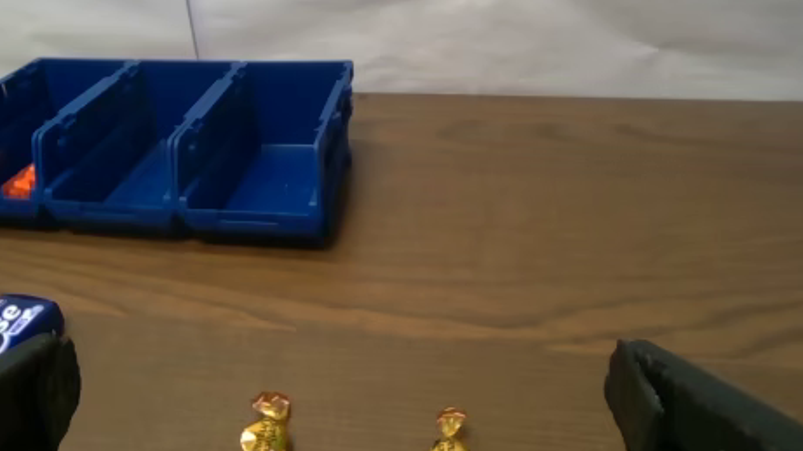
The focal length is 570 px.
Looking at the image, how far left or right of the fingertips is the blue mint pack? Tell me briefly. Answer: Roughly 7.2 in left for the blue mint pack.
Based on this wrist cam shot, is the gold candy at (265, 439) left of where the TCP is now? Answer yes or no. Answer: yes
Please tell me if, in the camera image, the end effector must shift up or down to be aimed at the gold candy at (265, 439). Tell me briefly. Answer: In the picture, down.
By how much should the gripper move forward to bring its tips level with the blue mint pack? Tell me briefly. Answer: 6.3 in along the approach axis.
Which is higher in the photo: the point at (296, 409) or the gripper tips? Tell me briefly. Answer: The gripper tips are higher in the photo.
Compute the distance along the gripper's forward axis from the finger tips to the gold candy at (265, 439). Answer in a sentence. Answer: The gold candy at (265, 439) is 3.8 in ahead.
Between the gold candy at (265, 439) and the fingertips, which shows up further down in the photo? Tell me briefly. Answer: In the photo, the gold candy at (265, 439) appears further down.
